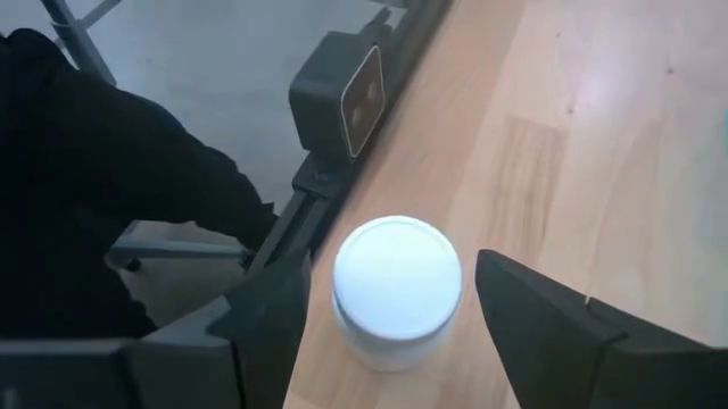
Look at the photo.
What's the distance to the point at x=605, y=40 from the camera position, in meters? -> I'd estimate 0.235m.
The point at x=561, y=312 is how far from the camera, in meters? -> The camera is 0.068m from the point at x=561, y=312.
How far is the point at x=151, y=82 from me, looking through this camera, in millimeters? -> Roughly 1251mm.
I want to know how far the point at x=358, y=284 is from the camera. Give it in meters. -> I'd estimate 0.095m.
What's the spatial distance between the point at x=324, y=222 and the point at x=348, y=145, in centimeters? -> I'd say 3.9cm.
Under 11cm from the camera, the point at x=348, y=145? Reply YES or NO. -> NO.
